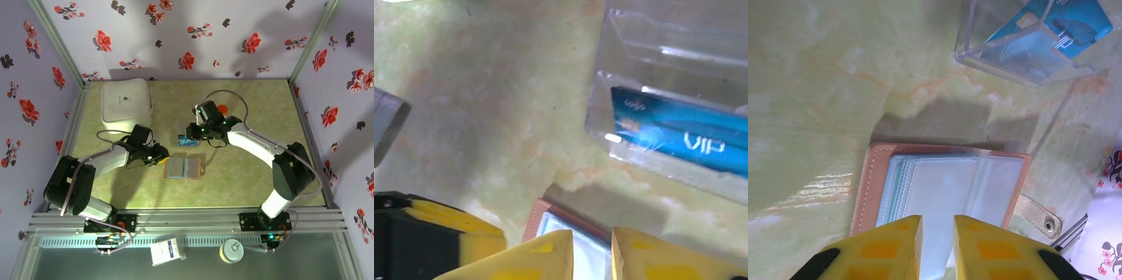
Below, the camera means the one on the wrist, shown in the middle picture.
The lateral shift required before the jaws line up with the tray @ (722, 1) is 8.2 cm to the right.
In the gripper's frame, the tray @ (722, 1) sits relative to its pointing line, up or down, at 4.9 cm up.
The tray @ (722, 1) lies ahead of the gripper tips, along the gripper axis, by 14.6 cm.
